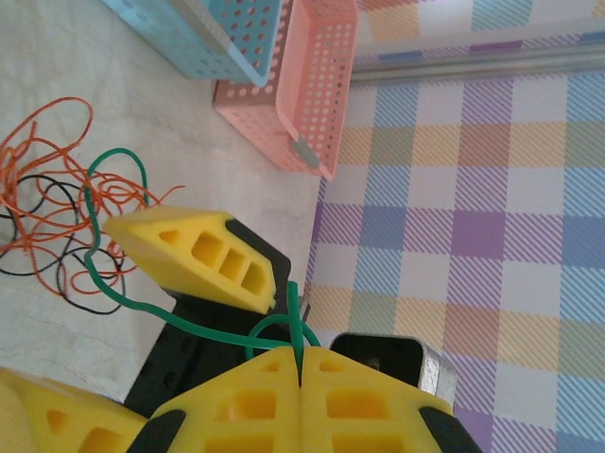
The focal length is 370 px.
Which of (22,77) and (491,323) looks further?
(491,323)

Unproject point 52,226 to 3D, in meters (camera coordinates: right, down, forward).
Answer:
(-0.167, -0.001, 0.252)

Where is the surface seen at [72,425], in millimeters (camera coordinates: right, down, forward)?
(-58, 51, 95)

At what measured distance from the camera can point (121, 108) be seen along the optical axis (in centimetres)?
29.5

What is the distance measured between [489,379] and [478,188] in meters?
0.342

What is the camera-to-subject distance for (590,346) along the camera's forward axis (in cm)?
58.6

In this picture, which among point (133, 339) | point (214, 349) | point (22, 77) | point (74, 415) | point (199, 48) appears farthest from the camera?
point (133, 339)

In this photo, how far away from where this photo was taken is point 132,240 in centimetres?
11.7

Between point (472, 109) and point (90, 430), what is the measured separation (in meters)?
0.804

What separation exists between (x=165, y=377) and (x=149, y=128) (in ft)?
0.766

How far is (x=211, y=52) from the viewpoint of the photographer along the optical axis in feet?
0.996

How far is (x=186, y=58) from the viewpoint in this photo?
0.322 m

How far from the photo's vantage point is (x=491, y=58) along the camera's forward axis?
707mm

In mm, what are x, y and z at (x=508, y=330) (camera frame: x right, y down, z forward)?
(362, 177, 632)

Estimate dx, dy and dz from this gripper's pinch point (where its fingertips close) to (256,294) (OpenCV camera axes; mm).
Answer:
(-16, -10, 47)

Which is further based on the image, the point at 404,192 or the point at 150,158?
the point at 404,192

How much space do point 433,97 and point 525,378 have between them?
21.75 inches

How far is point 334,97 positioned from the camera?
57.2 centimetres

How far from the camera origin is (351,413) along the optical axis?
7.4cm

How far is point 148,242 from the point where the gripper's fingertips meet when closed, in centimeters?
5.9

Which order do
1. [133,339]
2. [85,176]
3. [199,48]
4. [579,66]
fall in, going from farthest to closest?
1. [579,66]
2. [133,339]
3. [199,48]
4. [85,176]

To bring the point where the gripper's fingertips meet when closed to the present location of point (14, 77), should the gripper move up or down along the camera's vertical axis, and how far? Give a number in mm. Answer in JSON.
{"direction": "up", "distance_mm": 127}

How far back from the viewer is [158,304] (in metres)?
0.351

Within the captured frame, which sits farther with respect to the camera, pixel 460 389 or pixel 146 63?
pixel 460 389

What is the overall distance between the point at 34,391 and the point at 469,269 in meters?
0.697

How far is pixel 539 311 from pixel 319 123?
1.588ft

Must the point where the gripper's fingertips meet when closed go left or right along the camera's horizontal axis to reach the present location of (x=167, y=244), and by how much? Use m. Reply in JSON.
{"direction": "left", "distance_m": 0.042}
